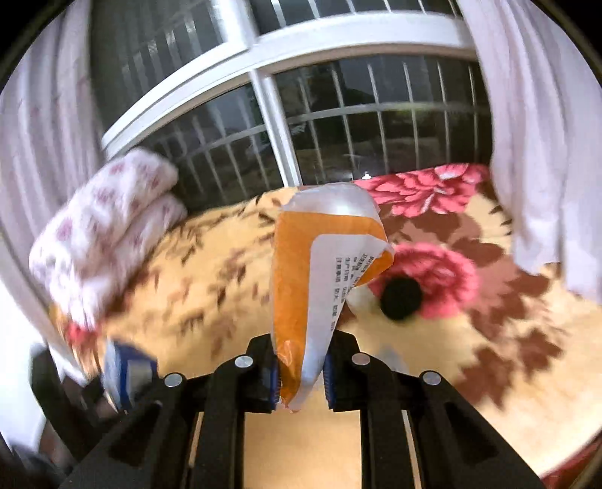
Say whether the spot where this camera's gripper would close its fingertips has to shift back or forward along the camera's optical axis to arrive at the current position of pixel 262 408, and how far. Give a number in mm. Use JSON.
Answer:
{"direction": "back", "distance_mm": 63}

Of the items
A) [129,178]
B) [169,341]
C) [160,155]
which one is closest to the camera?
[169,341]

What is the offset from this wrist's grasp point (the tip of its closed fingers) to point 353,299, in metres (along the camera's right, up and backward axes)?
(0.075, -0.023, -0.220)

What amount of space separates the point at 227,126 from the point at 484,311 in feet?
2.958

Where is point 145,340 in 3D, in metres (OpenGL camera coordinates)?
(-0.309, -0.155, -0.356)

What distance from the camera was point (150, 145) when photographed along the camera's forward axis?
2.629 ft

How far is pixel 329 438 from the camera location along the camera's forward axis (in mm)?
183

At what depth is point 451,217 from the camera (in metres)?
0.427

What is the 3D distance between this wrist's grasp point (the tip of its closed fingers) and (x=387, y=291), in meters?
0.199

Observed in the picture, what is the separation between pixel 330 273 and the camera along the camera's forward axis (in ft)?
0.261

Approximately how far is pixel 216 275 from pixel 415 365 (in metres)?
0.408

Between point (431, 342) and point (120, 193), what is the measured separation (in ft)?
2.702

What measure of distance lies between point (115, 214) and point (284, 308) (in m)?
0.690

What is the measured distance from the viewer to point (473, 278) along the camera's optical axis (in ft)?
1.005

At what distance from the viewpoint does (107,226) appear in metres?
0.466

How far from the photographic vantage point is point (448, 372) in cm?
20.9

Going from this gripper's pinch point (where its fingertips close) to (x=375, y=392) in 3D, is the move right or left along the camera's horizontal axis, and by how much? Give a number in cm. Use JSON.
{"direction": "right", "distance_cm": 2.1}

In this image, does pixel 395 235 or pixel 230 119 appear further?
pixel 230 119

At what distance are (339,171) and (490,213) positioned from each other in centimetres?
50.2

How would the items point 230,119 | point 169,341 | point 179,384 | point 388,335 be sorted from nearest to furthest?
point 179,384, point 388,335, point 169,341, point 230,119

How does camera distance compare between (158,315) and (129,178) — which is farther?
(129,178)

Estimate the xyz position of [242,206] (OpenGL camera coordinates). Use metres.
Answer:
(-0.199, 0.175, -0.717)

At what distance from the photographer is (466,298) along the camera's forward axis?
0.287m

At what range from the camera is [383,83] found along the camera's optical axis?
1.653 ft

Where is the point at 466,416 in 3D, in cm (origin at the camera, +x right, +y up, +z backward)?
(4.9, -4.7, -4.4)

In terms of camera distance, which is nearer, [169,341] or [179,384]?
[179,384]

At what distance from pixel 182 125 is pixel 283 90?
0.447m
